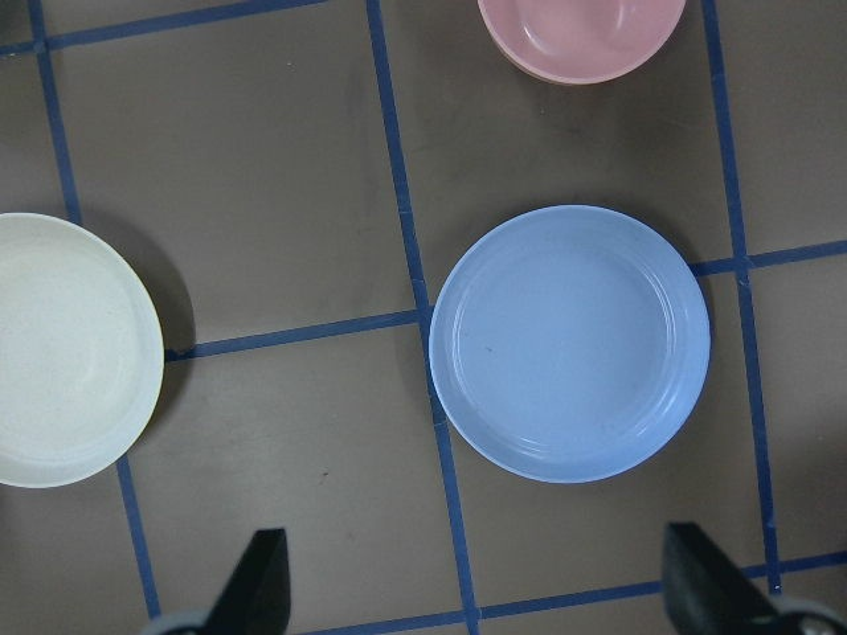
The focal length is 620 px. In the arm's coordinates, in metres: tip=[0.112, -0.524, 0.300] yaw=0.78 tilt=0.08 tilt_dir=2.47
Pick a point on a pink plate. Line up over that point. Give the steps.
Pink plate: pixel (560, 40)
Where the gripper would land: (448, 385)
Gap right in the picture ~ 0.086 m
Gap up in the picture ~ 0.244 m
Picture right, in the arm's axes = (cos(yaw), sin(yaw)) = (cos(0.78), sin(0.78)) = (0.711, 0.703)
Picture up, in the arm's axes = (-sin(yaw), cos(yaw)) = (-0.703, 0.711)
Move = gap right * picture right + gap up * picture up = 0.086 * (0.711, 0.703) + 0.244 * (-0.703, 0.711) = (-0.110, 0.234) m
Goal = tip + move = (0.112, -0.524) + (-0.110, 0.234) = (0.002, -0.290) m
Distance to move = sqrt((-0.110)**2 + 0.234**2) = 0.259 m
Lined up to begin with (within 0.02 m)? 0.259 >= 0.02, so no
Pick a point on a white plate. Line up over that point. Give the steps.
White plate: pixel (569, 338)
Where the gripper would land: (448, 385)
Gap right in the picture ~ 0.091 m
Gap up in the picture ~ 0.032 m
Picture right, in the arm's axes = (cos(yaw), sin(yaw)) = (cos(0.78), sin(0.78)) = (0.711, 0.703)
Picture up, in the arm's axes = (-sin(yaw), cos(yaw)) = (-0.703, 0.711)
Move = gap right * picture right + gap up * picture up = 0.091 * (0.711, 0.703) + 0.032 * (-0.703, 0.711) = (0.042, 0.087) m
Goal = tip + move = (0.112, -0.524) + (0.042, 0.087) = (0.154, -0.437) m
Distance to move = sqrt(0.042**2 + 0.087**2) = 0.097 m
Lined up to begin with (within 0.02 m)? 0.097 >= 0.02, so no
